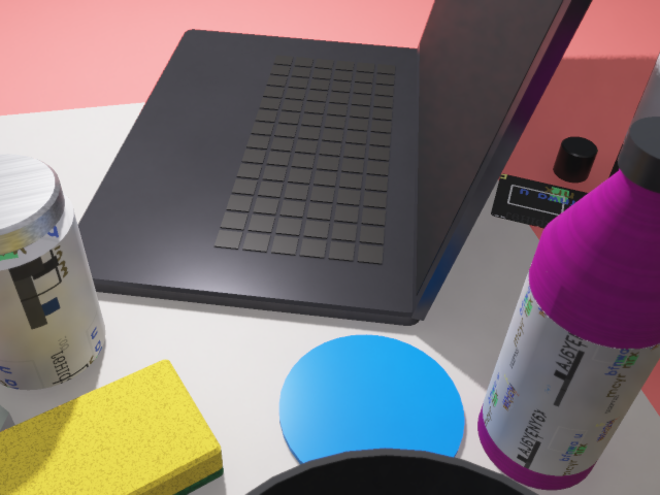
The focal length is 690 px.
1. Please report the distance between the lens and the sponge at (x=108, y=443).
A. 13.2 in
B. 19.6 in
A. 13.2 in
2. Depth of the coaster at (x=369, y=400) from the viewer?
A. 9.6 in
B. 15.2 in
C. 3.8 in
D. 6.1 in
B. 15.2 in
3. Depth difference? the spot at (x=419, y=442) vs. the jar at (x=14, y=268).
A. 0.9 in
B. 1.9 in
B. 1.9 in
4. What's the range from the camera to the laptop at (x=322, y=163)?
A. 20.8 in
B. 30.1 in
A. 20.8 in
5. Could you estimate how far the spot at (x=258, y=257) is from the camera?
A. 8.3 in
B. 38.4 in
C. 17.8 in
C. 17.8 in
